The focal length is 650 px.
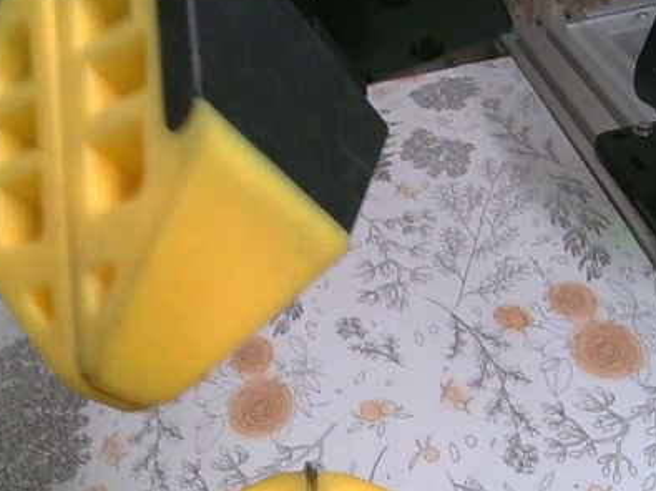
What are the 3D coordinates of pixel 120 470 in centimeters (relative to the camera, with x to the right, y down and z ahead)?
(-12.0, 13.0, 36.4)

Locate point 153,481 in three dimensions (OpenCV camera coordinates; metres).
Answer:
(-0.098, 0.133, 0.355)

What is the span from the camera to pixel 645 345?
0.372m

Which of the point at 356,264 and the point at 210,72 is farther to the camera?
the point at 356,264

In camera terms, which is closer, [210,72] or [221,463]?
[210,72]

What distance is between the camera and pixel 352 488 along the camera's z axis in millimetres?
83

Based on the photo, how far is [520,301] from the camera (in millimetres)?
410

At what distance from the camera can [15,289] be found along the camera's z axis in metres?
0.090

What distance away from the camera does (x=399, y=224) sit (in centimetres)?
48.1

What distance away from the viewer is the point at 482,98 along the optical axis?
58.5 centimetres

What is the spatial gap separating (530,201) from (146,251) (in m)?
0.434

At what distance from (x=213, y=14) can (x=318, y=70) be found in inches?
0.96

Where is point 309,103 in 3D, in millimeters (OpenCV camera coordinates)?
(-3, -21, 97)

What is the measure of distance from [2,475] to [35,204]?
1.140 feet

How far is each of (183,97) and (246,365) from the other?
344 mm

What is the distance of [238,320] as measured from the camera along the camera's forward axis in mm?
90

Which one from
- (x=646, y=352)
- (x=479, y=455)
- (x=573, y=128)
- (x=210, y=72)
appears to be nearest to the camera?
(x=210, y=72)

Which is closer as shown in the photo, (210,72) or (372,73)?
(210,72)

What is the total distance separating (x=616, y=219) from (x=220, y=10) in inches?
16.70

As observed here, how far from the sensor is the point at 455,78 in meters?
0.619

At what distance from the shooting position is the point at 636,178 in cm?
46.2

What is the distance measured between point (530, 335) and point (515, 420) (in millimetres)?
59

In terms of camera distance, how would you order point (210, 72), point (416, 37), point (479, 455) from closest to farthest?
1. point (210, 72)
2. point (416, 37)
3. point (479, 455)
